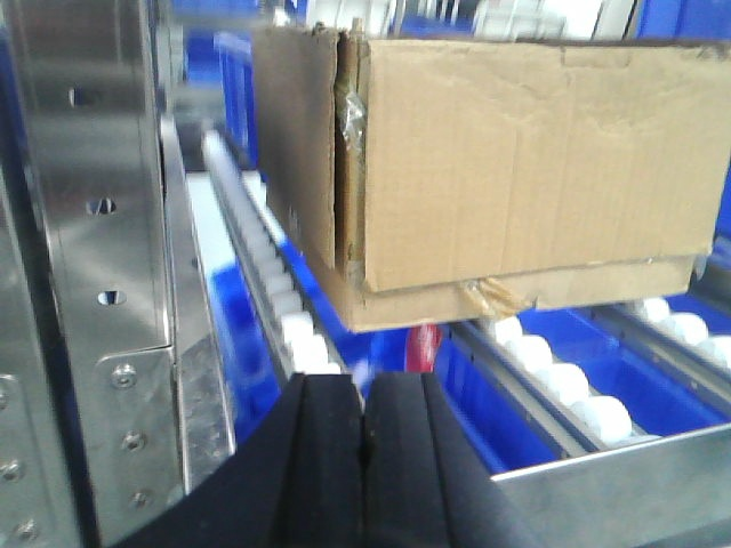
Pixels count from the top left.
Let me check the distance from the surface at (171,345) to the surface at (704,355). Report lengths in centimetres. About 37.5 centimetres
Which lies at a shorter distance from the camera: the surface at (283,56) or the surface at (307,91)? The surface at (307,91)
Tell me how much more distant the surface at (704,355) is than the surface at (171,345). Report lengths in centimetres. About 11.3 centimetres
What's the distance from my viewpoint to the surface at (45,485) (centimetres)? About 31.2 centimetres
Can you estimate how far the surface at (283,56) is from the surface at (45,485) (centimetres)? About 35.7 centimetres
Depth to the surface at (189,522), please. Report lengths in centimetres. About 6.7 centimetres
Give the depth of the surface at (527,268) relative to the camera. Report lengths in centimetres. About 40.8 centimetres
